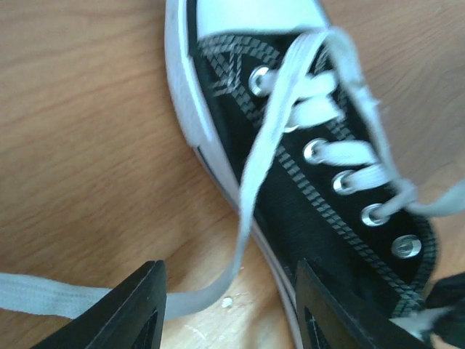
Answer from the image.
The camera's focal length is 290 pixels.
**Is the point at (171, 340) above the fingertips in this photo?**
no

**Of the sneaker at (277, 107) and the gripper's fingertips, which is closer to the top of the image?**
the sneaker at (277, 107)

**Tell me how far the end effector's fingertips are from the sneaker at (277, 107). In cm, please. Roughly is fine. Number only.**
6

